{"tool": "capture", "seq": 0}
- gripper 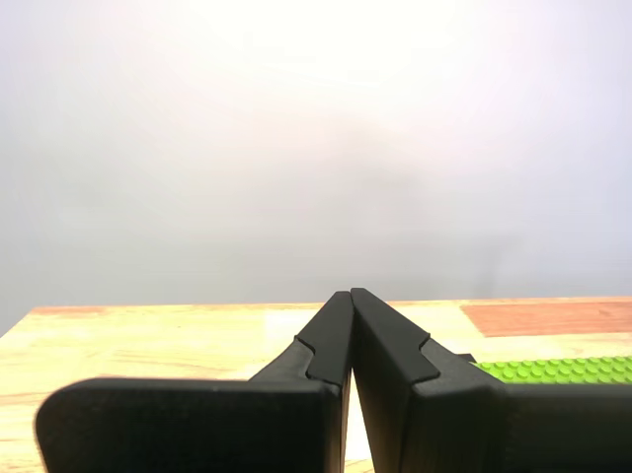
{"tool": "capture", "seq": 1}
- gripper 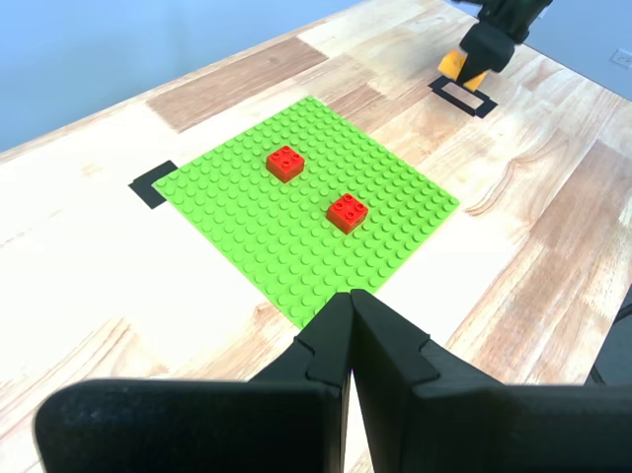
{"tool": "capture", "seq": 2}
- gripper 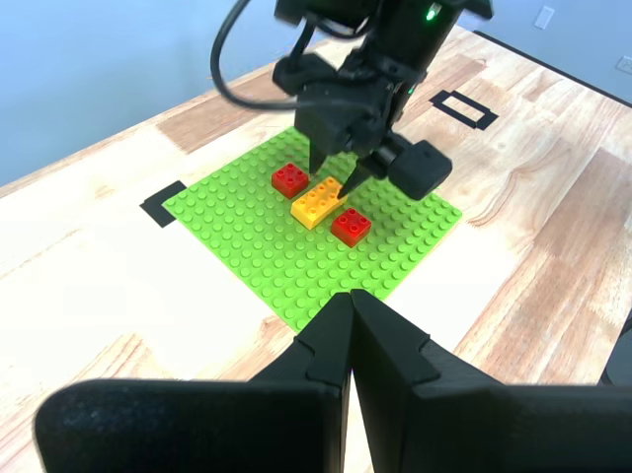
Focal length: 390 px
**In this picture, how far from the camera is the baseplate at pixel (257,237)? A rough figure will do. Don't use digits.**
Forty-two centimetres.

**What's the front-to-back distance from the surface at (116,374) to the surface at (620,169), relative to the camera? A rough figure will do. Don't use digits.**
Twenty-three centimetres.

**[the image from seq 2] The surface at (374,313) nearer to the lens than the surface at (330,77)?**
Yes.

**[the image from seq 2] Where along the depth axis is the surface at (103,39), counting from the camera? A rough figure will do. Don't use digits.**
Ninety centimetres.

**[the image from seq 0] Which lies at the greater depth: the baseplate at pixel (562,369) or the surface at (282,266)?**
The surface at (282,266).

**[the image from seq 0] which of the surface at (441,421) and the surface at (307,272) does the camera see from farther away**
The surface at (307,272).

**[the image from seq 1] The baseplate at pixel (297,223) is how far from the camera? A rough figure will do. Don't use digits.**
Forty-two centimetres.

